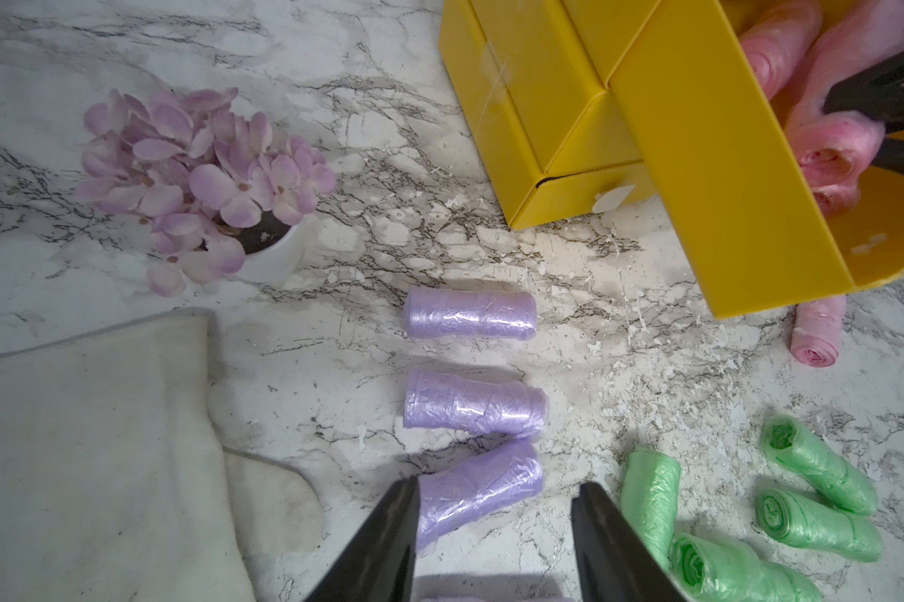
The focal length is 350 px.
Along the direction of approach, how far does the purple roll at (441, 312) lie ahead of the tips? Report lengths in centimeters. 15.7
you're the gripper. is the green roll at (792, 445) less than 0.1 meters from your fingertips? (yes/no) No.
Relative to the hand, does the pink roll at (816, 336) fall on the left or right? right
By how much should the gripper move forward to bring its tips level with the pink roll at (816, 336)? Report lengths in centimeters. 24.4
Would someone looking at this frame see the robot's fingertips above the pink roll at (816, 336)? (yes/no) No.
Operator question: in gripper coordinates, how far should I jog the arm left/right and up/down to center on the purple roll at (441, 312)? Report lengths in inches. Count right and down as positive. -1.4, 1.3
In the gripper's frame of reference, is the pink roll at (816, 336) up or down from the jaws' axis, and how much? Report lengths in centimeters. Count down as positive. 10.9
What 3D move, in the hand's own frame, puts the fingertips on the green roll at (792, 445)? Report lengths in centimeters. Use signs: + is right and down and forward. 26.9, 16.3, 15.9
